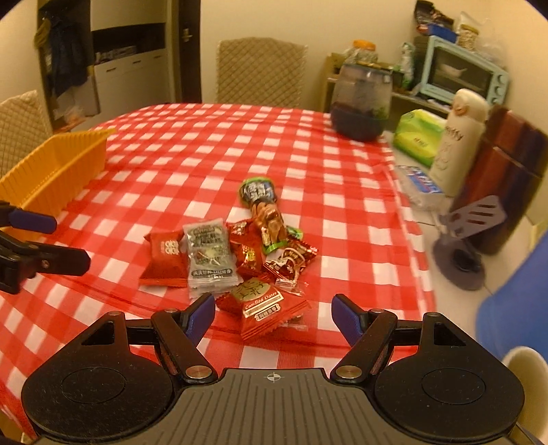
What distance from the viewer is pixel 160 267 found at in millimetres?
219

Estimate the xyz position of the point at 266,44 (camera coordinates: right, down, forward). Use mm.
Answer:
(-29, -900, 955)

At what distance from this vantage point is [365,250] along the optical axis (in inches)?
10.58

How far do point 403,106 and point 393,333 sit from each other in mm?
1314

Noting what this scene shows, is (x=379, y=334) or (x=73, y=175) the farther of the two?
(x=73, y=175)

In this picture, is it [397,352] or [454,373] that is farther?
[397,352]

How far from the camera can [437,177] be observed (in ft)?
1.221

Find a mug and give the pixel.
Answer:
(524, 359)

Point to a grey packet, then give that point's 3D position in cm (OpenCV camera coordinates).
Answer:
(209, 257), at (-5.7, 1.9, 22.5)

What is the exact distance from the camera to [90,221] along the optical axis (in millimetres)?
282

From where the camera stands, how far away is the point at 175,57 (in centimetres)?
249.1

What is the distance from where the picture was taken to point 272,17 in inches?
39.04

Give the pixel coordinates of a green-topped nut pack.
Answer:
(262, 205)

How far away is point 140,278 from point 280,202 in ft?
0.614

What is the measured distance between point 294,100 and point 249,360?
1.195 metres

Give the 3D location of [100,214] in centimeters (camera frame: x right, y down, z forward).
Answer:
(-23.6, -3.1, 29.2)

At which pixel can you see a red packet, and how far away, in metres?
(164, 258), 0.222 metres

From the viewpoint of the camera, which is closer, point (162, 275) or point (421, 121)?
point (162, 275)

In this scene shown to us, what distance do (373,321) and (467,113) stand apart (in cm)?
38.7

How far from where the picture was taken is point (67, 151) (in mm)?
375

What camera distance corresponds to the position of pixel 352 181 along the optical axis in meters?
0.362
